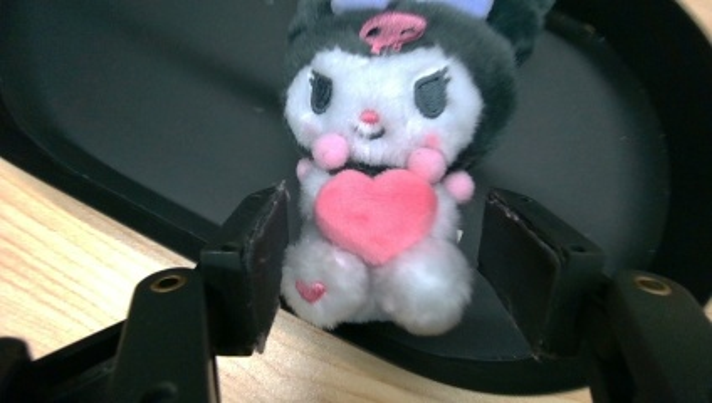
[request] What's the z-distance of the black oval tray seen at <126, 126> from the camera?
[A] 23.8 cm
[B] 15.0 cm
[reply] [B] 15.0 cm
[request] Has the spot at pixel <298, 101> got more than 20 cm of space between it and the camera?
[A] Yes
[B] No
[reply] [B] No
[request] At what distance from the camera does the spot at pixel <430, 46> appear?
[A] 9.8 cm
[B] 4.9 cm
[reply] [A] 9.8 cm
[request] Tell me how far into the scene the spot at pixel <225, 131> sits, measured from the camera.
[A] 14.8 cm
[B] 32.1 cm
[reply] [A] 14.8 cm
